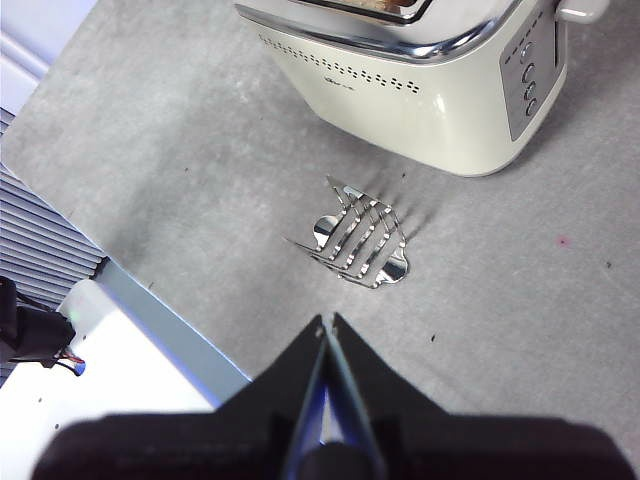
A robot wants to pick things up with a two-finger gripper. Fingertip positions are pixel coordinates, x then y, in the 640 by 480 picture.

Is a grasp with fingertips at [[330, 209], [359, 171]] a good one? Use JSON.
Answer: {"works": true}

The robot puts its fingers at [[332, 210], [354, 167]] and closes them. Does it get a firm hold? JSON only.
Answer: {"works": true}

